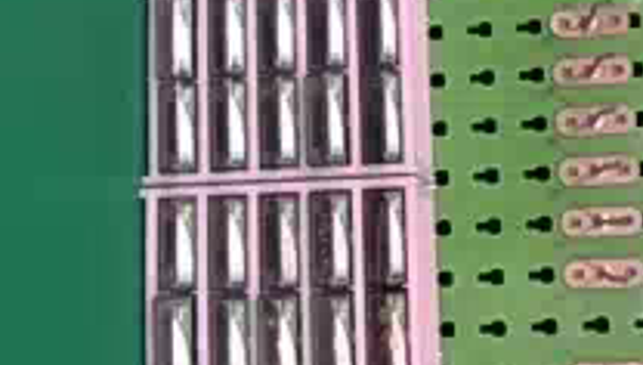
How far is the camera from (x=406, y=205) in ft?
1.695

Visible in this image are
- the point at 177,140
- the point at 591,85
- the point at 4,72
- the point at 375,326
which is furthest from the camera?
the point at 591,85

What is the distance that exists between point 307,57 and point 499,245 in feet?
0.869

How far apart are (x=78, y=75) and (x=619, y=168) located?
47.4 cm

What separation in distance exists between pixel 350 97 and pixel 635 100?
0.966 ft

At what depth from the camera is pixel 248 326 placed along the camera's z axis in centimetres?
54.2

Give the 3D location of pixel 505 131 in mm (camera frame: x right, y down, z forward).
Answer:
(183, -51, 647)

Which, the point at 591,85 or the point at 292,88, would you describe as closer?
the point at 292,88

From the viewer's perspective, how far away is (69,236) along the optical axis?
1.608 ft

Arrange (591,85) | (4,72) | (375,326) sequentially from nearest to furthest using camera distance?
1. (4,72)
2. (375,326)
3. (591,85)

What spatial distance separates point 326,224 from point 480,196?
0.632ft

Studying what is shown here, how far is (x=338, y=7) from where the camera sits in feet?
1.762

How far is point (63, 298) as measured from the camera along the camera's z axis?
18.95 inches

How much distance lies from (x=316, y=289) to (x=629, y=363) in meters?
0.317

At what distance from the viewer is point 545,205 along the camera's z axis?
24.89 inches

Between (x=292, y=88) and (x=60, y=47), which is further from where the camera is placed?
(x=292, y=88)

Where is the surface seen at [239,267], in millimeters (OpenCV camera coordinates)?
(-61, 66, 545)

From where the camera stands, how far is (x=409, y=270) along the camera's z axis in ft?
1.671

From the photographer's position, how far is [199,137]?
1.857ft

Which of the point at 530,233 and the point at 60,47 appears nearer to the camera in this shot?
the point at 60,47

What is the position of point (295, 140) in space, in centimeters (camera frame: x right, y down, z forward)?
(-1.9, -3.3, 54.3)

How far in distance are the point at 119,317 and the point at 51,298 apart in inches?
3.12

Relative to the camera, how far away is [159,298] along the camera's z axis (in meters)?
0.560
